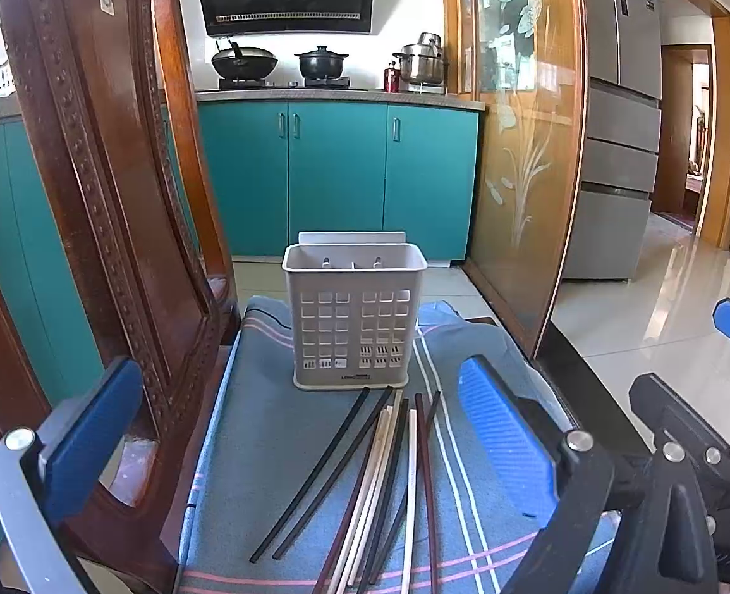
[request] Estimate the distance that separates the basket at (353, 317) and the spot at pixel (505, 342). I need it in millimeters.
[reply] 243 millimeters
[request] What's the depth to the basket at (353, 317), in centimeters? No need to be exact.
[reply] 42 centimeters
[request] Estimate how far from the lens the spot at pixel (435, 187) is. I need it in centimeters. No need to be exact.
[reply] 168 centimeters
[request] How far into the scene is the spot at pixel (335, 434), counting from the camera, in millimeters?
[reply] 397 millimeters
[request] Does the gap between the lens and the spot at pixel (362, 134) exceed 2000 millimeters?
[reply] no
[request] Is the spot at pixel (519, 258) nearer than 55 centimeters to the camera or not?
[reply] no
